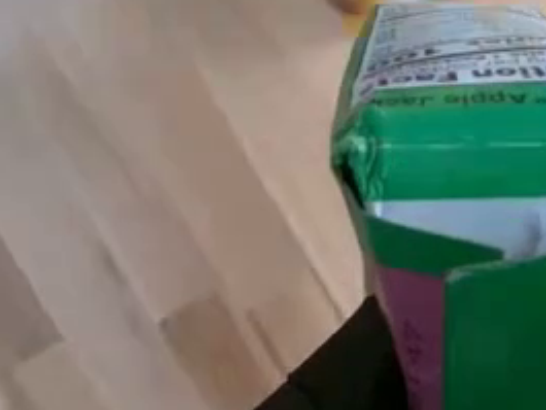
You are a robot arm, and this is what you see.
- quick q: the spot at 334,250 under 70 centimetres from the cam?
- Yes.
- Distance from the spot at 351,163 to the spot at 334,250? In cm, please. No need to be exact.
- 20 centimetres.
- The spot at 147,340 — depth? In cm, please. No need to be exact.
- 40 centimetres.
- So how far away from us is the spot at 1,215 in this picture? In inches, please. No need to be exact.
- 16 inches.
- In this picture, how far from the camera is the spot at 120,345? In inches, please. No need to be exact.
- 16 inches.
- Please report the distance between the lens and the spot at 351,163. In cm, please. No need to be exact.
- 6 centimetres.
